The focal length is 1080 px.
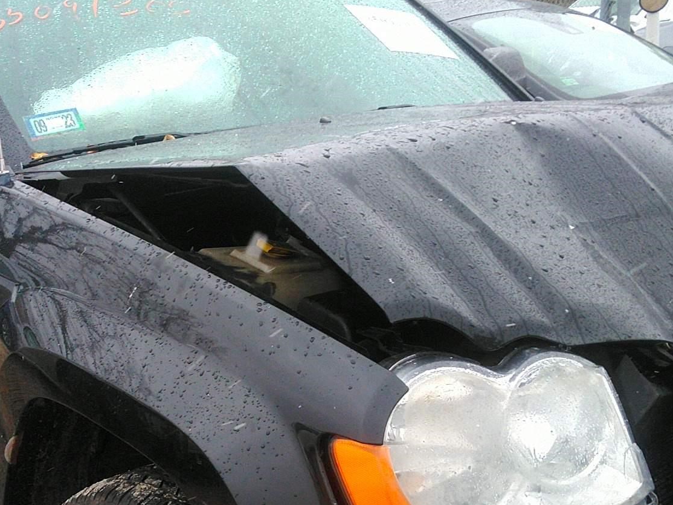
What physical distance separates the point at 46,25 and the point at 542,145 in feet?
4.16

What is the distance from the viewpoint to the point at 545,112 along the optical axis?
245 cm

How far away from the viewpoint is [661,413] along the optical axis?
6.07ft

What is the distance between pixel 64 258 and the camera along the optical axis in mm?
2001

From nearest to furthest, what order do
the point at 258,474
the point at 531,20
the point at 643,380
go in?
the point at 258,474 → the point at 643,380 → the point at 531,20

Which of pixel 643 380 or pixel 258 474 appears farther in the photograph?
pixel 643 380

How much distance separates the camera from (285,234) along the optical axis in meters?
2.08

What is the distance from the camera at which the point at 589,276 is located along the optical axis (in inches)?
71.6

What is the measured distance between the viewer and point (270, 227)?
212 cm

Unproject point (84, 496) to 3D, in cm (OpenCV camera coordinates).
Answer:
(-46, 45, 194)

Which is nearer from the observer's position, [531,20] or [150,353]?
[150,353]

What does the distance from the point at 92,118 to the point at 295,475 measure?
1.29 m

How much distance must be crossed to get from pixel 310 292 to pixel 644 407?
2.01 ft

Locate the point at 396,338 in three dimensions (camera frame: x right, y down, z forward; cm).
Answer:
(10, 14, 178)

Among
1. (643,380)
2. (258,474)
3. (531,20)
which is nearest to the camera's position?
(258,474)

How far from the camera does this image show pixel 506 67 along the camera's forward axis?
149 inches

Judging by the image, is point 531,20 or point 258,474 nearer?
point 258,474

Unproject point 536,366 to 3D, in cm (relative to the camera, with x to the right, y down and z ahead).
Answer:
(30, 17, 163)

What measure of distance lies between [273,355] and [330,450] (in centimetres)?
17

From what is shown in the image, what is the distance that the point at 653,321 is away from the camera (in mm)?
1775

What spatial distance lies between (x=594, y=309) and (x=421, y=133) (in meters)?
0.58

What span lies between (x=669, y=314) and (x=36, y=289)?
3.77ft

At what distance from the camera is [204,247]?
2191 millimetres
